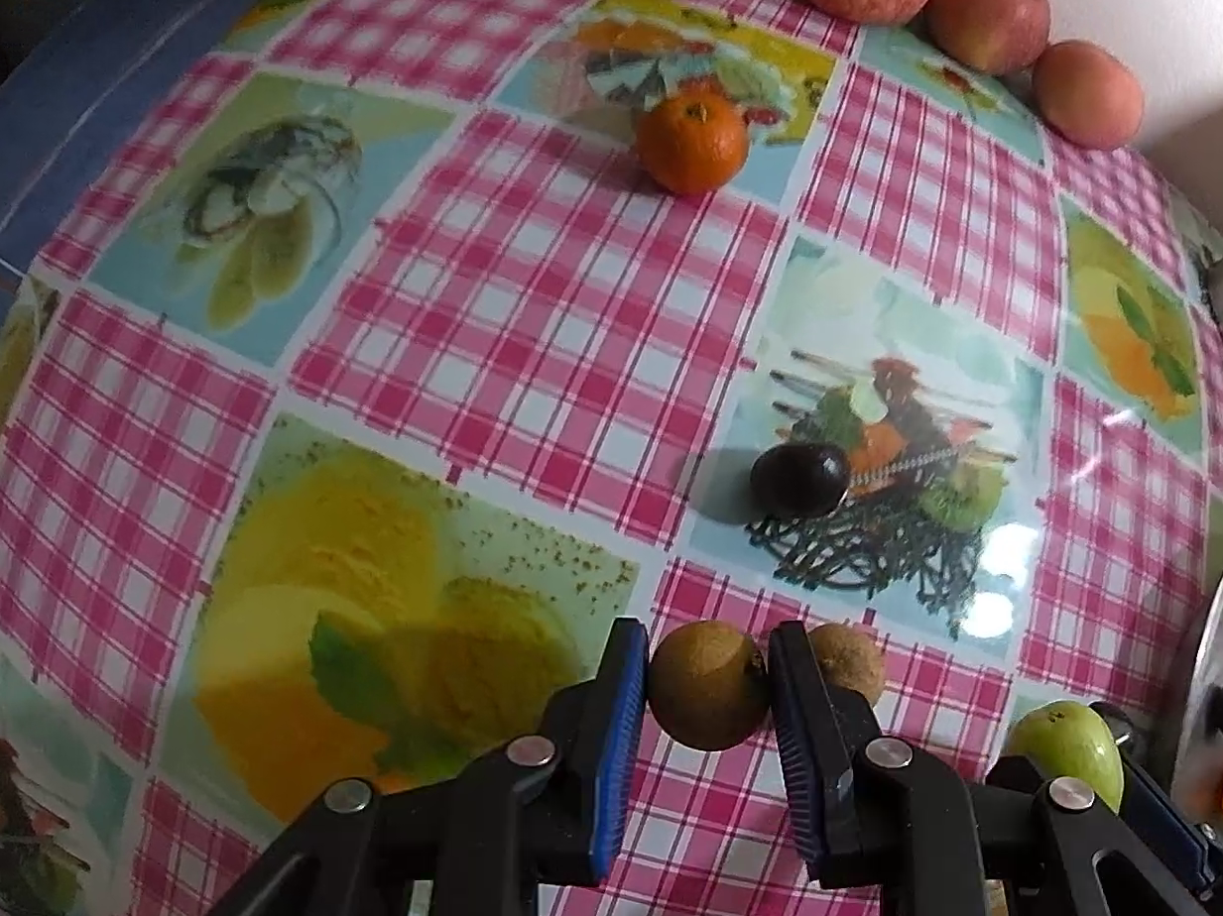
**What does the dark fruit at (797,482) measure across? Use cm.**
The real width of the dark fruit at (797,482) is roughly 2.7 cm.

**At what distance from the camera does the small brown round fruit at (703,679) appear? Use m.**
The small brown round fruit at (703,679) lies at roughly 0.109 m from the camera.

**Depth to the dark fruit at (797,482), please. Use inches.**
The distance between the lens and the dark fruit at (797,482) is 6.2 in.

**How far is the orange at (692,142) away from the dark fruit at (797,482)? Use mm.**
The real-world distance between the orange at (692,142) and the dark fruit at (797,482) is approximately 110 mm.

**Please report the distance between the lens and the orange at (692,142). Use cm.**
The depth of the orange at (692,142) is 17.0 cm.

